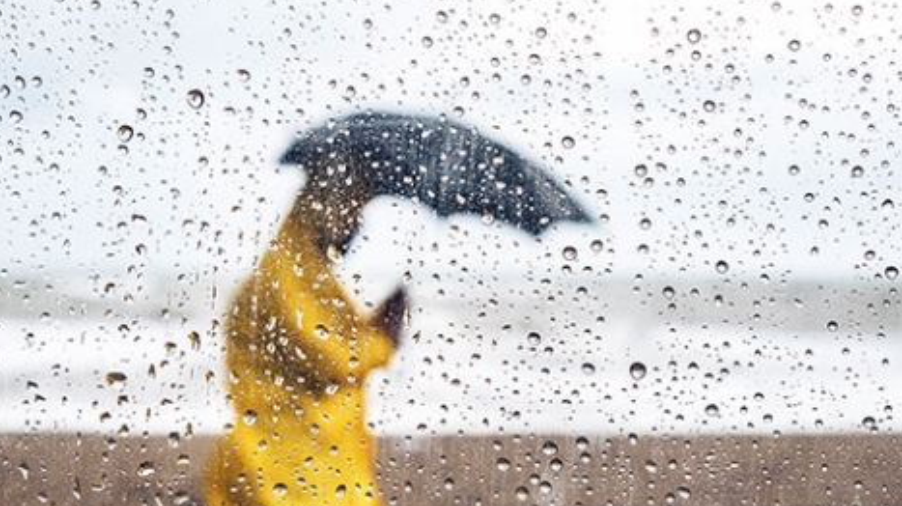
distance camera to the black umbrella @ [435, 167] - 4.13 metres
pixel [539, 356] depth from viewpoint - 4.13 metres
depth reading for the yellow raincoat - 4.20 metres
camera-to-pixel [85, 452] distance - 4.17 metres
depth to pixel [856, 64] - 4.10 metres
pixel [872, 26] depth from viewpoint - 4.10 metres
